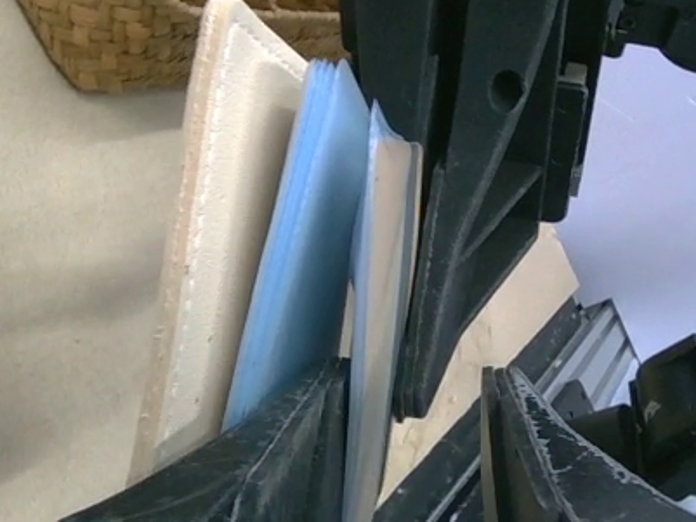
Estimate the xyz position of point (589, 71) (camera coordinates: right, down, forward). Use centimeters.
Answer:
(6.8, -5.4, 20.4)

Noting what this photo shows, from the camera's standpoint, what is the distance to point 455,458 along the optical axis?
458mm

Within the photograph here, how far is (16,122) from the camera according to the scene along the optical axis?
30.6cm

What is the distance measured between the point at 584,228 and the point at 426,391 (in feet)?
2.149

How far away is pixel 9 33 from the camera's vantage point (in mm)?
320

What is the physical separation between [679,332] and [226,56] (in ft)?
2.484

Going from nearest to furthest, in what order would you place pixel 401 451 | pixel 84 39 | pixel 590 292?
pixel 84 39 < pixel 401 451 < pixel 590 292

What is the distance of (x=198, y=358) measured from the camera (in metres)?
0.115

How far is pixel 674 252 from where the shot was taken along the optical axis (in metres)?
0.744

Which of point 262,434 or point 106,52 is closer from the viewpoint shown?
point 262,434

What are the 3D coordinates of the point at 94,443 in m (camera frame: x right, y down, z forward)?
(-0.089, 0.065, 0.281)

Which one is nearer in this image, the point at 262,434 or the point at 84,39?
the point at 262,434

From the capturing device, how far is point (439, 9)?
0.581ft

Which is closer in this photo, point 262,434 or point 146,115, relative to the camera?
point 262,434

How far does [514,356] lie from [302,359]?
46.3cm

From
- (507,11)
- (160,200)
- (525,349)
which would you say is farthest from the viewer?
(525,349)

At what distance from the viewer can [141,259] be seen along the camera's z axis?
0.328 meters

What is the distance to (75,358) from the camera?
0.946 ft

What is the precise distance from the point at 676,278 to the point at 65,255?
25.12 inches

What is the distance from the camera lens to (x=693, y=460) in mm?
450

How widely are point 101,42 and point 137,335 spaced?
0.118 meters

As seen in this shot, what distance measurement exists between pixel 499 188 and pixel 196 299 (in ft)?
0.373

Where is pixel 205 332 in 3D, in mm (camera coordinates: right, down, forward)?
(-21, 11, 116)
